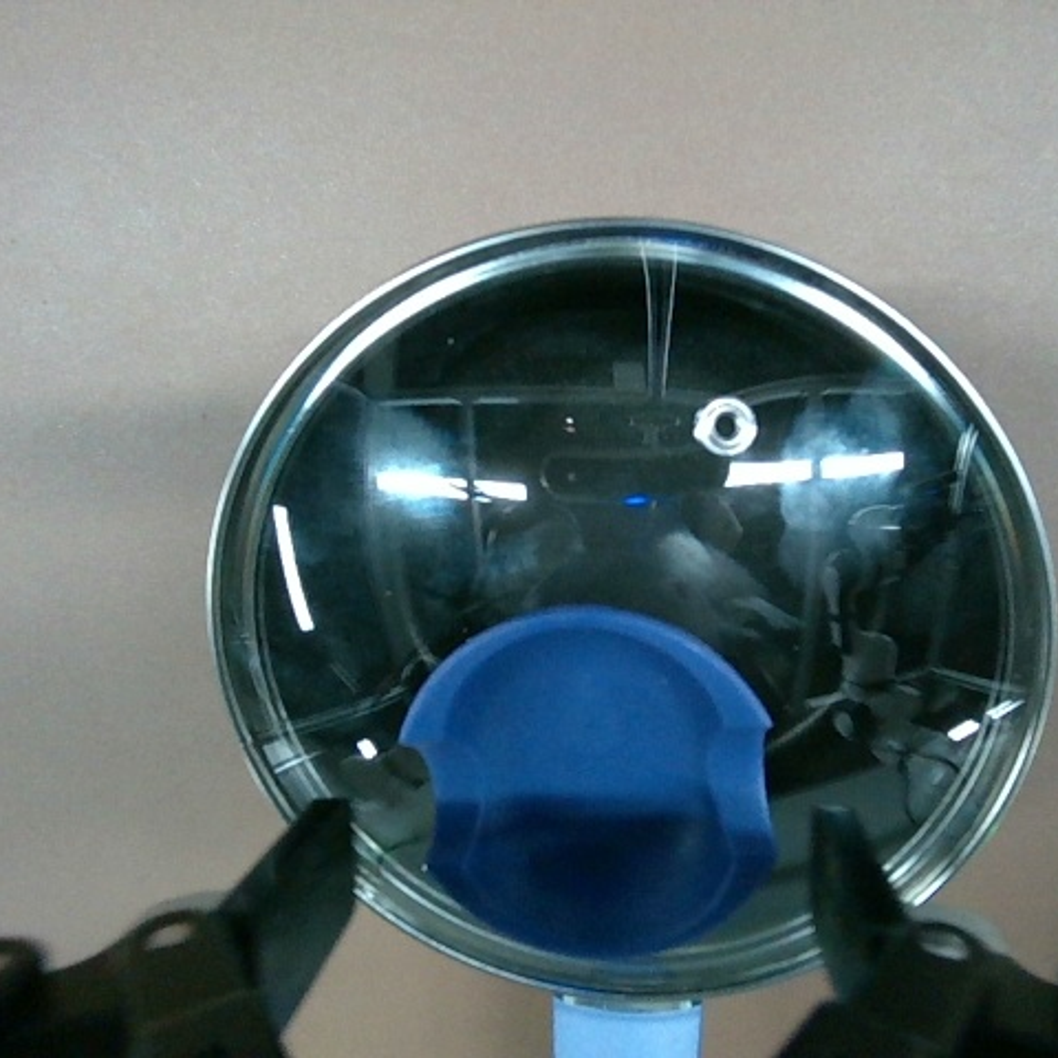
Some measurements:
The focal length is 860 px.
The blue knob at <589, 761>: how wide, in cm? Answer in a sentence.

A grasp on the blue knob at <589, 761> requires a jaw opening of about 5.2 centimetres.

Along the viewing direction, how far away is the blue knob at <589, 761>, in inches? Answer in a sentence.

The blue knob at <589, 761> lies at roughly 5.2 inches from the camera.

